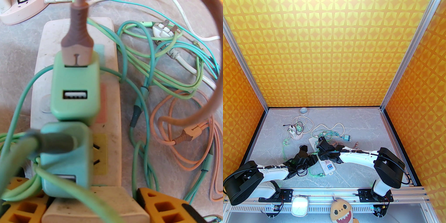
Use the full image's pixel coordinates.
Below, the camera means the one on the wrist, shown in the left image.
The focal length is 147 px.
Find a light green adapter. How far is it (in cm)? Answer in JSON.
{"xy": [75, 91], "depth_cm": 7.3}
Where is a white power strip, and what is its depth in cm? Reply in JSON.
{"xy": [109, 113], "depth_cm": 12.1}
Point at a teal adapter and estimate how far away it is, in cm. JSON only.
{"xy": [69, 164], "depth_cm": 6.8}
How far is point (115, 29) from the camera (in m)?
0.166
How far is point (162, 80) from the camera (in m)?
0.139
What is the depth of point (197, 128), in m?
0.130
